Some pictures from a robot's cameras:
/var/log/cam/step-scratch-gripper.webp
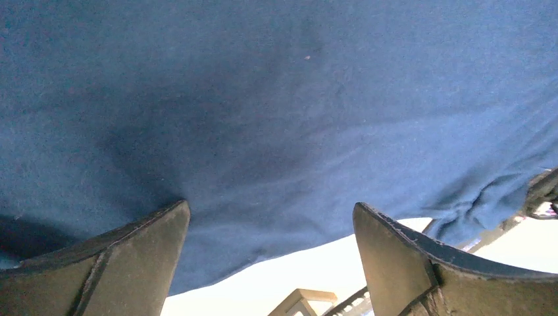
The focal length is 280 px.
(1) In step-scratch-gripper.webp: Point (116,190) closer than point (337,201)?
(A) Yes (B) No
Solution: (A)
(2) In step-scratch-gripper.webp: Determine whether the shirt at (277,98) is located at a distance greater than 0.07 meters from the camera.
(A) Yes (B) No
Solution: (A)
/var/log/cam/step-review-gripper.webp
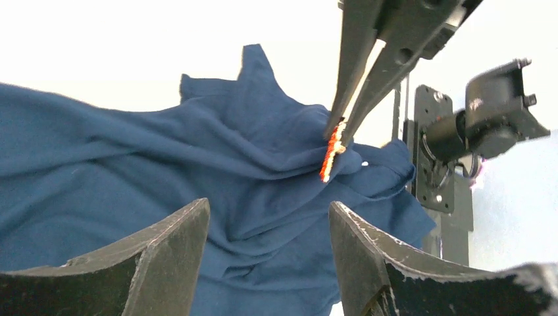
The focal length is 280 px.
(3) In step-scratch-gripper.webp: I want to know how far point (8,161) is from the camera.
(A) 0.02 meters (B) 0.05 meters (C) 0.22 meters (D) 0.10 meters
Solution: (D)
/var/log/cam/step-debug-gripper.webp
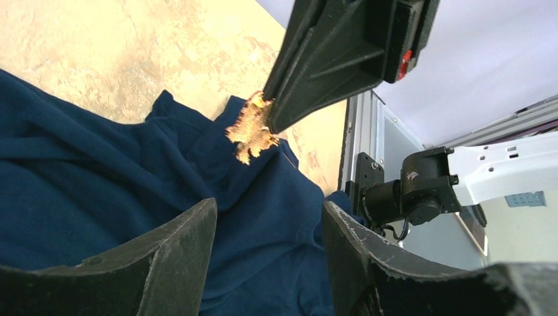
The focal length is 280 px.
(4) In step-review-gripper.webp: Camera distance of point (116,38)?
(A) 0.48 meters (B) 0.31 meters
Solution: (B)
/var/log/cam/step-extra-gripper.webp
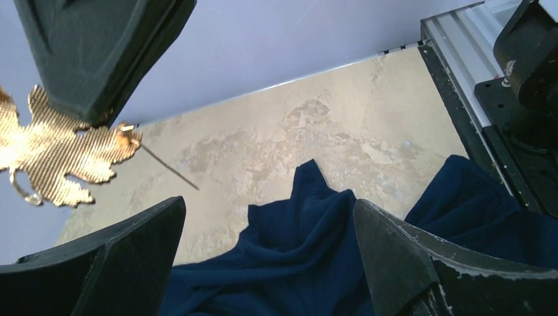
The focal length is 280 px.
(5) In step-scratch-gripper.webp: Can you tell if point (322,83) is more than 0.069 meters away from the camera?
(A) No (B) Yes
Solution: (B)
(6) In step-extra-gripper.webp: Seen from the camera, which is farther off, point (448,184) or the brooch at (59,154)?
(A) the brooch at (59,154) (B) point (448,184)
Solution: (B)
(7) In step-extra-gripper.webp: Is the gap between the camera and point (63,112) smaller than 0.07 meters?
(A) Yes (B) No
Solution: (B)
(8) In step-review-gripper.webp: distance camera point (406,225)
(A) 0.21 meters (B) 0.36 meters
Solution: (B)
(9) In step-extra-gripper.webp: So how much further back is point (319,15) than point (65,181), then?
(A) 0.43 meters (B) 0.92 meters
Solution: (A)
